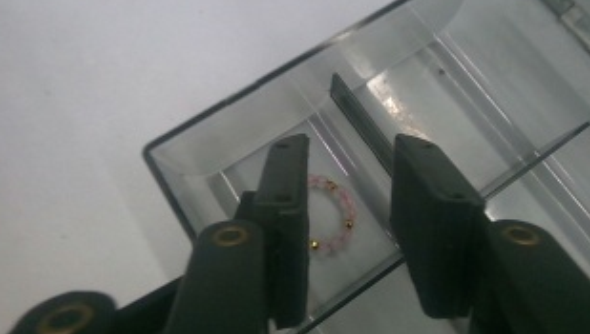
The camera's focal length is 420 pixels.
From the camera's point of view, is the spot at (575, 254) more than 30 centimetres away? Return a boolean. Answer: false
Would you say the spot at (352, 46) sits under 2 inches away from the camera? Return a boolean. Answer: false
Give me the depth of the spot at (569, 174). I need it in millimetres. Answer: about 146 millimetres
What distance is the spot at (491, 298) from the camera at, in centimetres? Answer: about 6.3 centimetres
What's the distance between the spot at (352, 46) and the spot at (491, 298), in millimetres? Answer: about 83 millimetres
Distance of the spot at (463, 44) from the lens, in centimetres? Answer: about 16.2 centimetres
